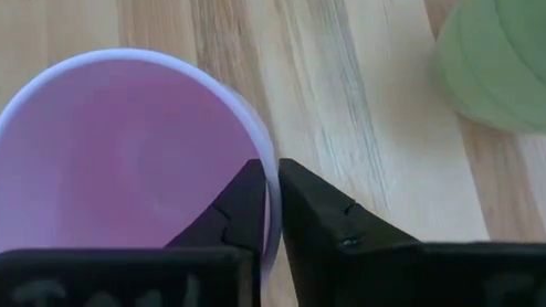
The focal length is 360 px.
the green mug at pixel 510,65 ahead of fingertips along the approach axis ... 25 millimeters
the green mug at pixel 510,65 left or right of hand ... Right
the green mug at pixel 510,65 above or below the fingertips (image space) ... Above
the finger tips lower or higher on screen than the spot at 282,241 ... Higher
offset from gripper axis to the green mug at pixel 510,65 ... 85 millimeters to the right, then 27 millimeters up
